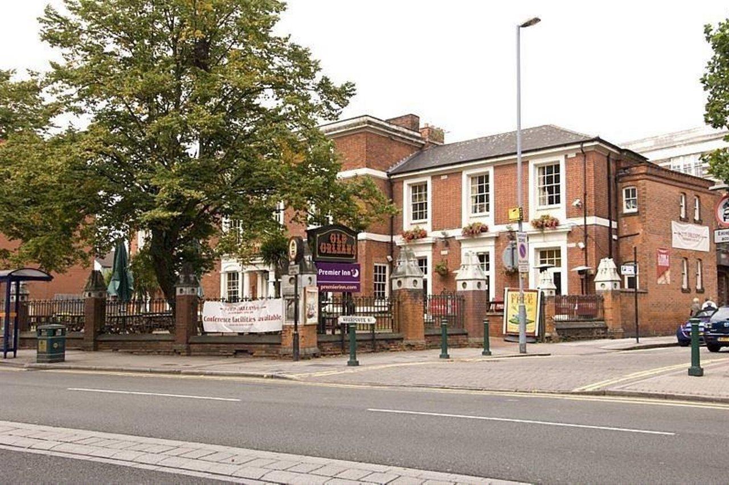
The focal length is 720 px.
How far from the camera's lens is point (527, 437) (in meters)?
8.01

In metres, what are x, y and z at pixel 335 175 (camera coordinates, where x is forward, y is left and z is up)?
(22.88, 0.91, 2.14)

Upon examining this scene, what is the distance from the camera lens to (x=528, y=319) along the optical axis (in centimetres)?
2669

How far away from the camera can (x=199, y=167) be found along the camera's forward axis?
20.7 metres

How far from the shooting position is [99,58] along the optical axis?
838 inches

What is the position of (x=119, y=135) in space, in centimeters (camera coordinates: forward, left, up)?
(2127, 723, 318)

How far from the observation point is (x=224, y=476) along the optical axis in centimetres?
617

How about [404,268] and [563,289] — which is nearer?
[404,268]

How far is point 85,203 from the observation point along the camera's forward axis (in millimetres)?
21594

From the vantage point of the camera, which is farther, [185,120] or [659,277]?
[659,277]

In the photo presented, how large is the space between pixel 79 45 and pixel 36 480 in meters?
18.6

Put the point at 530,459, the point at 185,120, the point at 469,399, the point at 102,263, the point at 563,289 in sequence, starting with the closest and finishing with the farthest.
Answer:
the point at 530,459 < the point at 469,399 < the point at 185,120 < the point at 563,289 < the point at 102,263

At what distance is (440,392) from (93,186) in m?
13.0

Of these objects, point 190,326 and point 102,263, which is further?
point 102,263

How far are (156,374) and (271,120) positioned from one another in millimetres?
8649

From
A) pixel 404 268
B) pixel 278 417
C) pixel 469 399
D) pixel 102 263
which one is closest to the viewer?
pixel 278 417

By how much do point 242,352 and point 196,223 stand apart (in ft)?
17.6

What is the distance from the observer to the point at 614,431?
8.38 meters

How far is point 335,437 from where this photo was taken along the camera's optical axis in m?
8.05

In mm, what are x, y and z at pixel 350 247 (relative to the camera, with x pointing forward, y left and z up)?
(21766, 422, -155)

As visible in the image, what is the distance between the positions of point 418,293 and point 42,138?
13.0 metres

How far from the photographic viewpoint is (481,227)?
3484 cm

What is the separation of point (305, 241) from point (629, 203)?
1896 cm
